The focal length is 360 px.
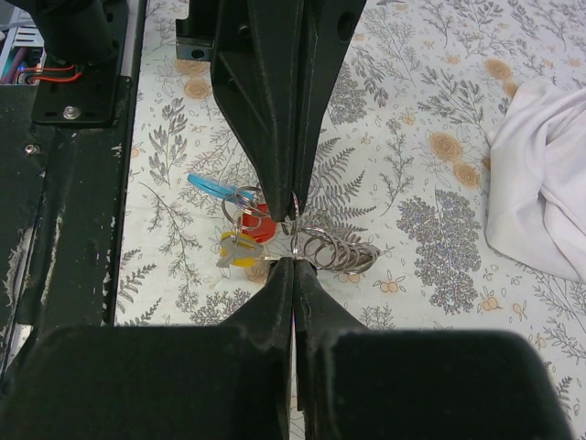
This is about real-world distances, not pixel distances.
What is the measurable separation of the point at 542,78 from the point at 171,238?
48.7cm

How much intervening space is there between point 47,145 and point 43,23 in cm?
10.9

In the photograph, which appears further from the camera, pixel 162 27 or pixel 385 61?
pixel 385 61

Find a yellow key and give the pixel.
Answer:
[234,251]

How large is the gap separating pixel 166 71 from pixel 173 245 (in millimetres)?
208

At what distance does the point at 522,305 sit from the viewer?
1.072ft

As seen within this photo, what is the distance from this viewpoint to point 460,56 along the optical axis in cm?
48.1

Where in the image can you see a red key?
(259, 223)

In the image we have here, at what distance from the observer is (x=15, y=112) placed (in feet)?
1.095

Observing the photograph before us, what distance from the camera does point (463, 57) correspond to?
0.482 meters

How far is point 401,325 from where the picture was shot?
0.990 ft

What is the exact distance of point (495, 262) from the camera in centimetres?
34.3

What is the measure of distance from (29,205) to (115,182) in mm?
69

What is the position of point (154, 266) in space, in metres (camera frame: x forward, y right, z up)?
(0.293, -0.117, -0.035)

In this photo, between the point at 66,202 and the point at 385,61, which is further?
the point at 385,61

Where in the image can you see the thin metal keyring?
(296,228)

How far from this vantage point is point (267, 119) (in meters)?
0.145

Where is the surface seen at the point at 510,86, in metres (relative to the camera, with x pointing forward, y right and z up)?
(0.468, 0.283, 0.181)

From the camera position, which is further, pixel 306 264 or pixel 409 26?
pixel 409 26

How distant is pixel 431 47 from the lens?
48.0 cm
